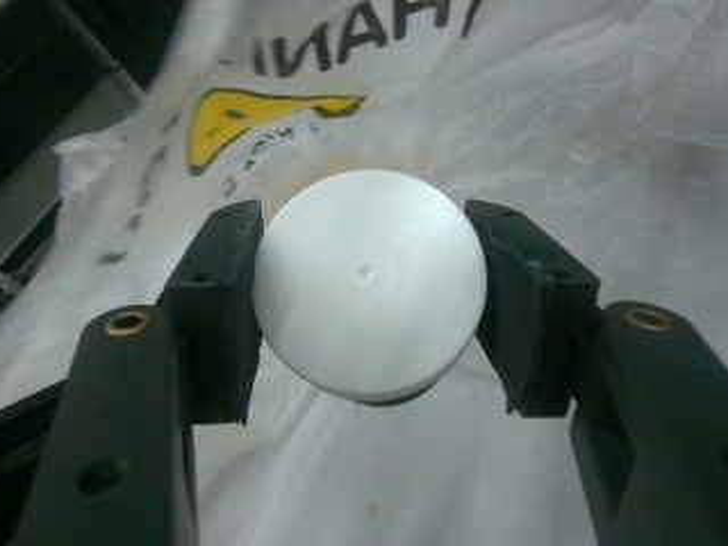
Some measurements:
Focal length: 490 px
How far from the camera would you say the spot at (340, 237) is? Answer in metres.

Estimated at 0.097 metres.

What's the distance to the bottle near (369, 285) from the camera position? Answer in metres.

0.094 metres or so.

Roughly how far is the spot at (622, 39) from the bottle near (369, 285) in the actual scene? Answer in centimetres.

It's about 27.5 centimetres.

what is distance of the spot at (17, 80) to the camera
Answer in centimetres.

It's 136.4 centimetres away.

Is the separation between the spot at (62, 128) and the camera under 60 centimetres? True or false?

False

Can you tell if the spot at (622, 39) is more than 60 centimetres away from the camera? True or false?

False

